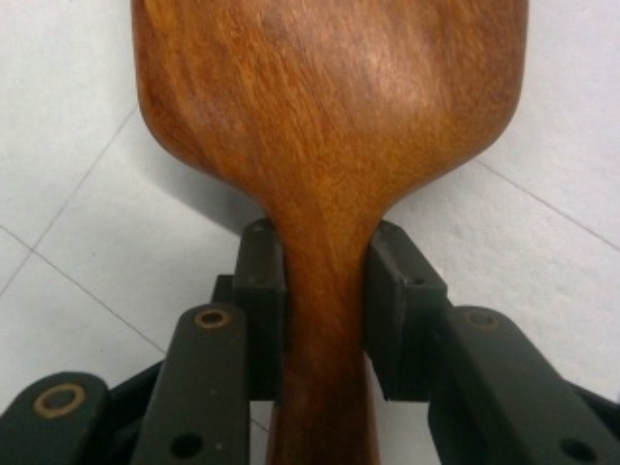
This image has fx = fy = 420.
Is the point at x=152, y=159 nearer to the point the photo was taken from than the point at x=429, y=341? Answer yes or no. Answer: No.
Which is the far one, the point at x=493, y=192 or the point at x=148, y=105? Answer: The point at x=493, y=192.
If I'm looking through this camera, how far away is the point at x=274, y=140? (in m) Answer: 0.074m.
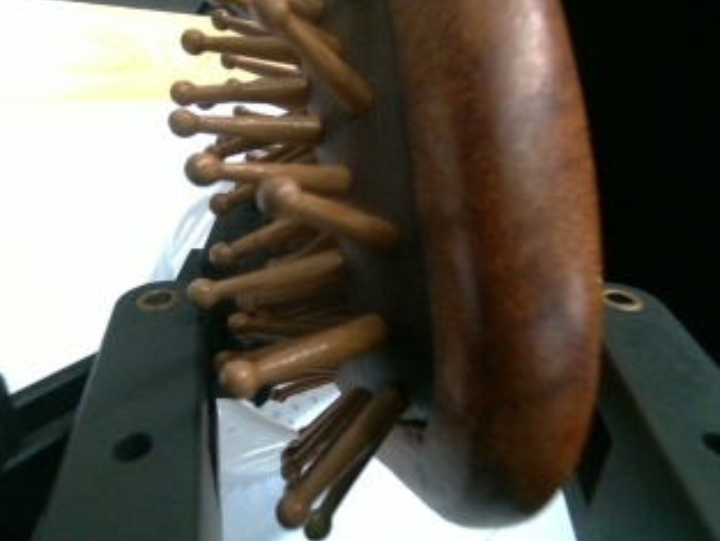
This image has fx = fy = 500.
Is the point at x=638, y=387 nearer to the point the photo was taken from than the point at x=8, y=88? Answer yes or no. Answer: Yes.
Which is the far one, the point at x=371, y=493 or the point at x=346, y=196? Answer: The point at x=371, y=493.
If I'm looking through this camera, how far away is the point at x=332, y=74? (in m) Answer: 0.070m.
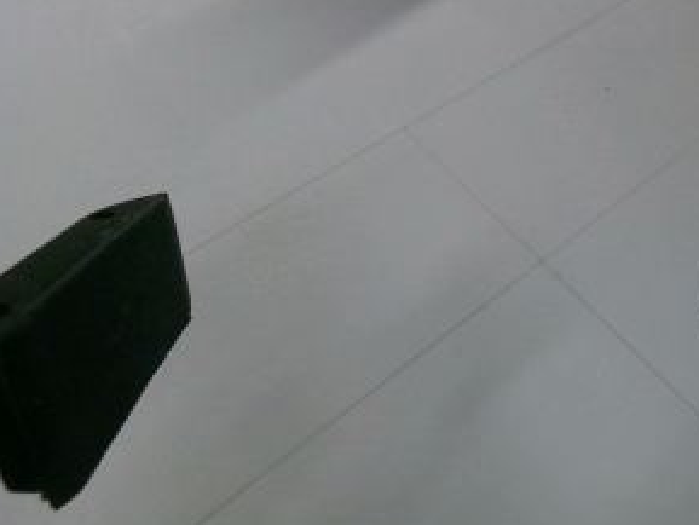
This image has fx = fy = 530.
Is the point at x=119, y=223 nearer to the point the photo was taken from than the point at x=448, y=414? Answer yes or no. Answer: Yes.
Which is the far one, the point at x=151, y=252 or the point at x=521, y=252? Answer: The point at x=521, y=252.
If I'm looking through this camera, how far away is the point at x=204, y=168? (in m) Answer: 0.247m.
